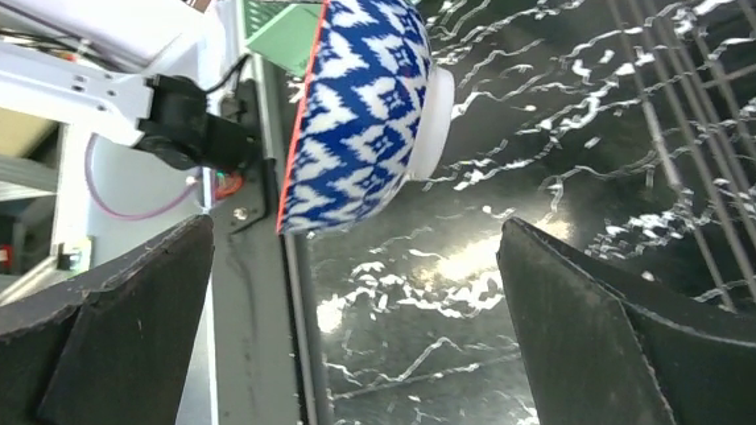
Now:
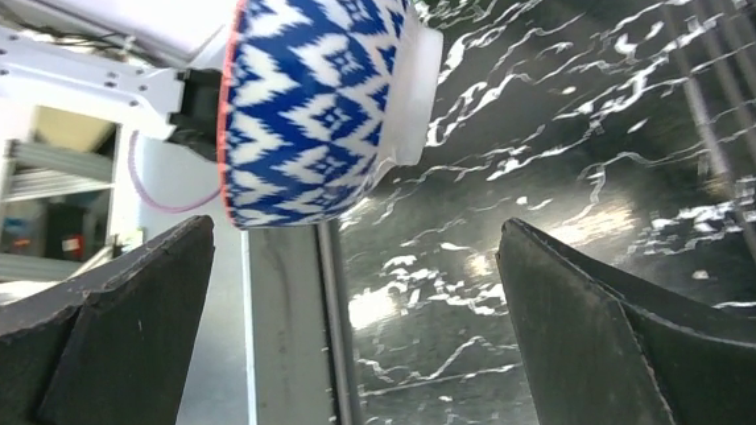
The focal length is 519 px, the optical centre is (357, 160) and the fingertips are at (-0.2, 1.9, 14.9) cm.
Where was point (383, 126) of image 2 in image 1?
[412, 150]
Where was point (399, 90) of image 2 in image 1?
[424, 121]
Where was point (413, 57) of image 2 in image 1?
[434, 94]
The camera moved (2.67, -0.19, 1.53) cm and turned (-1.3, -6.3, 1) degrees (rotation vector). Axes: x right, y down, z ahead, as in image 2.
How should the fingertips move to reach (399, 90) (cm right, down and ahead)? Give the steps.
Same point in image 1: (424, 121)
Lens distortion: small
With the camera's turn undone = (424, 121) rotated by (1.3, 6.3, -1) degrees = (482, 107)
Parallax in x = 482 − 399 = 83 px
Pixels from centre = 482 − 357 = 125 px
Depth = (focal length × move right − pixels from centre × move ahead) / parallax = (519 × 2.67 − 125 × 1.53) / 83 = (1385.73 − 191.25) / 83 = 1194.48 / 83 = 14.4 cm
Right of the camera = (x − centre x) × depth / focal length = (399 − 357) × 14.4 / 519 = 1.2 cm
Down from the camera = (y − centre y) × depth / focal length = (90 − 160) × 14.4 / 519 = -1.9 cm
Offset = (right, down, depth) − fingertips = (1.2, -1.9, 14.4) − (-0.2, 1.9, 14.9) = (1.4, -3.8, -0.5) cm
Would closing now pinch that exact spot? no
